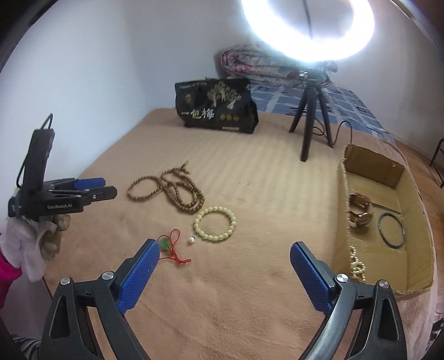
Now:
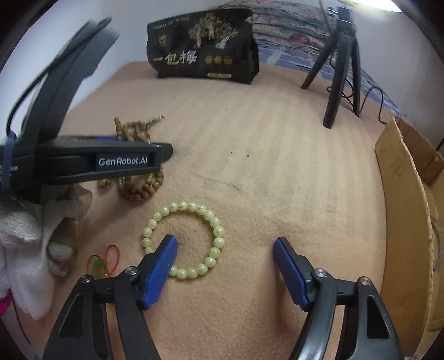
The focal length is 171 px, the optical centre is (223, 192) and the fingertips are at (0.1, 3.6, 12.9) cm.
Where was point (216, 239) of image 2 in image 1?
[232, 222]
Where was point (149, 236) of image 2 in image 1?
[198, 222]
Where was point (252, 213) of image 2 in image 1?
[249, 210]
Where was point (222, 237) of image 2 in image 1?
[235, 221]
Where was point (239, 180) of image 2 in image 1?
[243, 196]
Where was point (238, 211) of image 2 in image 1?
[242, 210]
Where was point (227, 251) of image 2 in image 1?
[237, 227]
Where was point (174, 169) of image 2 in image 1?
[208, 191]
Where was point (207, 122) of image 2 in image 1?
[225, 165]
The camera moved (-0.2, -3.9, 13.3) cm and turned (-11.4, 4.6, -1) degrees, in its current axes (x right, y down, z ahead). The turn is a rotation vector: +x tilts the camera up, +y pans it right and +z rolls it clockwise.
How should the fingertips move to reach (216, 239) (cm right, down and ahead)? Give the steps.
Same point in image 1: (232, 222)
Lens distortion: small
With the camera's turn undone = (232, 222) rotated by (11.4, -4.6, 1) degrees = (218, 188)
Shift in y = 188 − 239 = -51 px
Pixels from centre = 188 − 192 = -4 px
Depth = (focal length × move down − pixels from centre × move ahead) ÷ shift = (171 × (-3.9) − (-4) × 13.3) ÷ (-51) = (-666.9 − (-53.2)) ÷ (-51) = -613.7 ÷ (-51) = 12.0 cm
Right of the camera = (x − centre x) × depth ÷ focal length = (216 − 223) × 12.0 ÷ 171 = -0.5 cm
Down from the camera = (y − centre y) × depth ÷ focal length = (239 − 192) × 12.0 ÷ 171 = 3.3 cm
From the fingertips = (right, down, depth) − fingertips = (-0.5, 3.3, 12.0) − (0.1, 3.6, 12.9) = (-0.6, -0.3, -0.9) cm
Would the fingertips close on that exact spot? yes
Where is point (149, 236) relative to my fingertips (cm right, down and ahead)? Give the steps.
Same point in image 1: (198, 222)
Lens distortion: small
With the camera's turn undone = (198, 222) rotated by (11.4, -4.6, 1) degrees = (184, 187)
Shift in y = 187 − 236 = -49 px
Pixels from centre = 187 − 192 = -5 px
Depth = (focal length × move down − pixels from centre × move ahead) ÷ shift = (171 × (-3.9) − (-5) × 13.3) ÷ (-49) = (-666.9 − (-66.5)) ÷ (-49) = -600.4 ÷ (-49) = 12.3 cm
Right of the camera ≈ -5.8 cm
Down from the camera ≈ 3.5 cm
From the fingertips = (right, down, depth) − fingertips = (-5.8, 3.5, 12.3) − (0.1, 3.6, 12.9) = (-5.9, -0.1, -0.6) cm
Would the fingertips close on that exact spot? no
